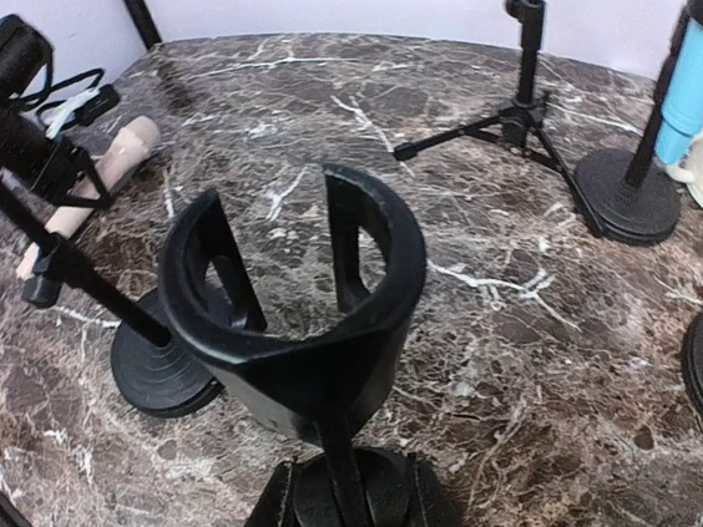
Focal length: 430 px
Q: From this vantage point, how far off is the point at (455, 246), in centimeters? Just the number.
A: 33.3
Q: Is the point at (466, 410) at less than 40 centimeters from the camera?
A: Yes
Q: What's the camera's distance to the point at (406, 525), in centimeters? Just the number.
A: 6.6
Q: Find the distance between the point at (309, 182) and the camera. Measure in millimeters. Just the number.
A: 398
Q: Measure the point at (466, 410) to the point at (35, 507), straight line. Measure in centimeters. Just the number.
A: 35.4
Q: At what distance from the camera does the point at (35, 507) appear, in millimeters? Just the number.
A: 247
